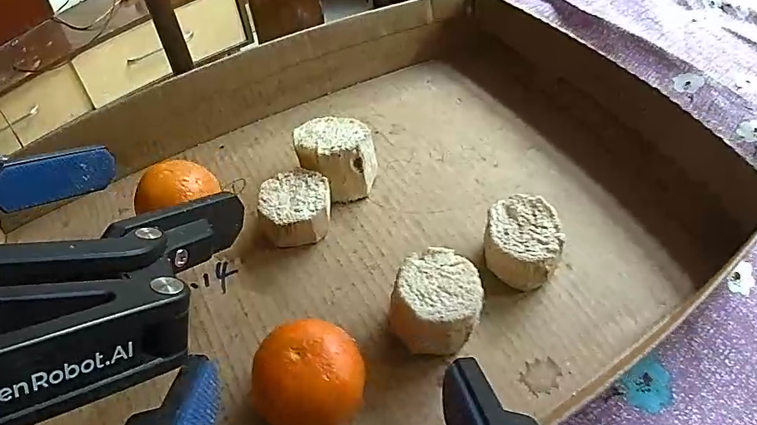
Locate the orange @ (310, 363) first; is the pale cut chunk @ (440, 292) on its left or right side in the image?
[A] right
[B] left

[A] right

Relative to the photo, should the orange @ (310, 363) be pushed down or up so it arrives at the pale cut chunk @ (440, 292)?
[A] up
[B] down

[A] up

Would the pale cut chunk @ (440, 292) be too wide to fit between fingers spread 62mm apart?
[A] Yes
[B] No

[B] No

